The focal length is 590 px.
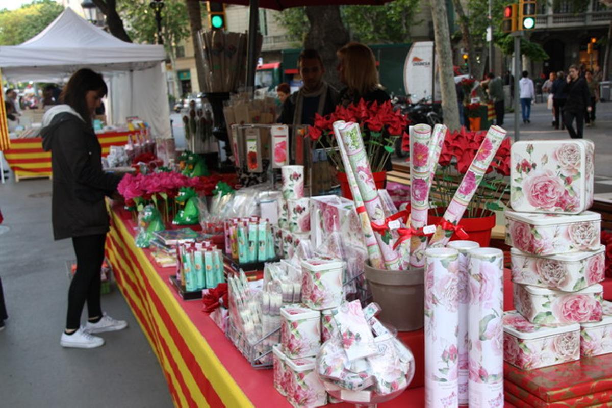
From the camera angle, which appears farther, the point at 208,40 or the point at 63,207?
the point at 208,40

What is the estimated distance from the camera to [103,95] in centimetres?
400

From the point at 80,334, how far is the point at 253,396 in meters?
2.90

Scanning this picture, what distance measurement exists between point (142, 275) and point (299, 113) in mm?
1785

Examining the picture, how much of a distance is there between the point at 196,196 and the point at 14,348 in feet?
5.83

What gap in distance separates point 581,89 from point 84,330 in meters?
12.4

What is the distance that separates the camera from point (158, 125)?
14836 mm

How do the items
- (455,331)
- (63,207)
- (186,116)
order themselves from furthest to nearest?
(186,116) > (63,207) > (455,331)

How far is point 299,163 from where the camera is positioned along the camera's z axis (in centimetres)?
300

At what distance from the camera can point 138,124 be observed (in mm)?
10781

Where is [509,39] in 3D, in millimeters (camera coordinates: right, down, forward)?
(9997, -8090, 29219)

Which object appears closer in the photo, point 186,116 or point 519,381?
point 519,381

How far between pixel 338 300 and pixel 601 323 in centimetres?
65

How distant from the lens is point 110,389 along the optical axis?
11.5 ft

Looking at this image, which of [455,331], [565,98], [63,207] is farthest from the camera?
[565,98]

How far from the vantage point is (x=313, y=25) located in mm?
6957

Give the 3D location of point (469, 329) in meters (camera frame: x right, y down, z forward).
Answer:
(0.36, 0.28, 1.31)

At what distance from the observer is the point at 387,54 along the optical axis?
20.7m

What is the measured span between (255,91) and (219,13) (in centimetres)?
375

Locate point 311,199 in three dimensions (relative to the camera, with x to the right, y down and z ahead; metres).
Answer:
(0.02, -0.02, 2.29)

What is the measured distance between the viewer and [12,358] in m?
4.02

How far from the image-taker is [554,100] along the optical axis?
16219 millimetres

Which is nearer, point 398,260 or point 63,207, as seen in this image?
point 398,260
